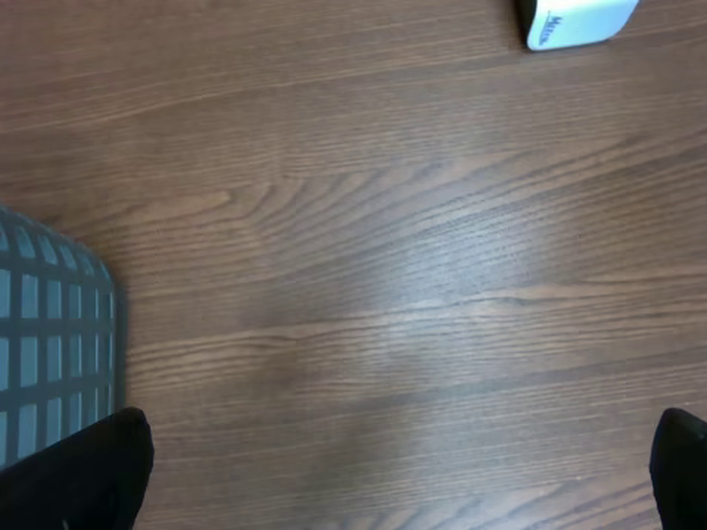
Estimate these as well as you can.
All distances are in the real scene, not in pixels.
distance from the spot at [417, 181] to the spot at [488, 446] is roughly 23 centimeters
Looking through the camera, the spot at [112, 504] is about 9 centimeters away.
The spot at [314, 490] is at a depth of 38 centimeters.
